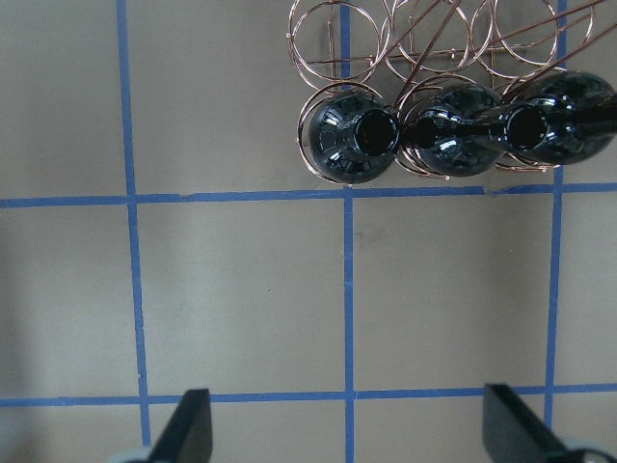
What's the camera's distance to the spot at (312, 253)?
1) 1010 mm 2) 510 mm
2)
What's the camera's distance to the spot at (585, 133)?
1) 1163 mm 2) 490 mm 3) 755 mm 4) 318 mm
4)
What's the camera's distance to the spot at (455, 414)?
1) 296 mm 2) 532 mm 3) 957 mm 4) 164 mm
2)
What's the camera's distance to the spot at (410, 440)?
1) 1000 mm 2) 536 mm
2)
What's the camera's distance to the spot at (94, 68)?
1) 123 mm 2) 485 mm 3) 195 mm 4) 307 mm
2)
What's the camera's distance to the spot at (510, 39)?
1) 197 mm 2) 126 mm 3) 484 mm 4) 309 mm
3)
